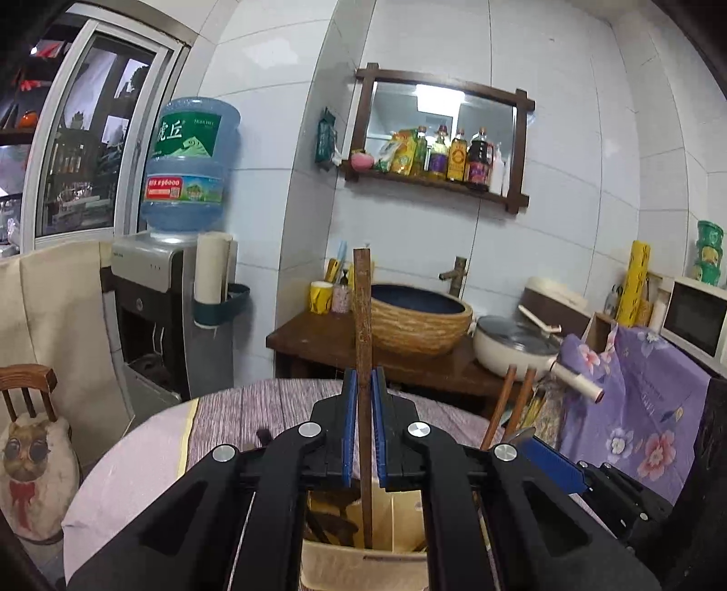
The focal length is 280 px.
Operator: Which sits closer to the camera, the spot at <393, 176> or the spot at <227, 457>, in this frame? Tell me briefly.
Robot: I'd say the spot at <227, 457>.
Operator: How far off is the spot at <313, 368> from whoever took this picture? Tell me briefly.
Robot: It's roughly 792 millimeters from the lens.
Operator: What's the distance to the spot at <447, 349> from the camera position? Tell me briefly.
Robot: Roughly 797 millimeters from the viewpoint.
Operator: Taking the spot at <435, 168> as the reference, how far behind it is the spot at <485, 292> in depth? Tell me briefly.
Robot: The spot at <485, 292> is 160 millimeters farther back.
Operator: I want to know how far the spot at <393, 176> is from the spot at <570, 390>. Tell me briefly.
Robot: ~933 millimeters
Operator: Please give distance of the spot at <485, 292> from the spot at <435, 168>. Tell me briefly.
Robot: Just about 532 millimeters.
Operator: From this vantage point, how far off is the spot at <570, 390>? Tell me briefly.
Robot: The spot at <570, 390> sits about 601 millimeters away.
